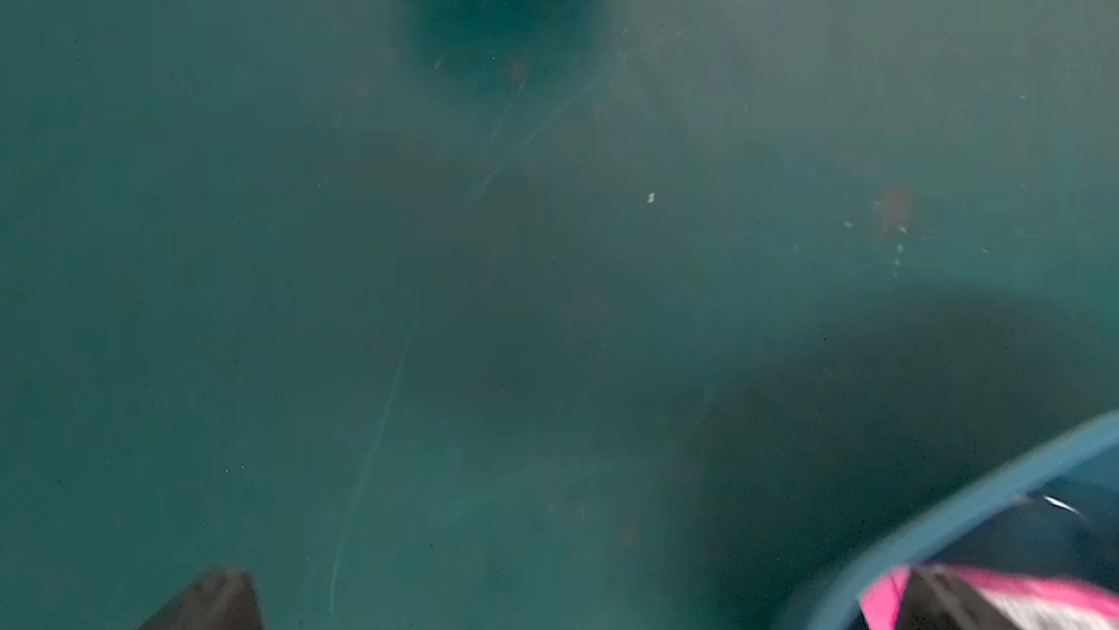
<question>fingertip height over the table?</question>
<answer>0.130 m.</answer>
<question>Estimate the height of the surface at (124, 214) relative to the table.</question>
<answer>0.000 m.</answer>
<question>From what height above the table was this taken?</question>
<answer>0.237 m.</answer>
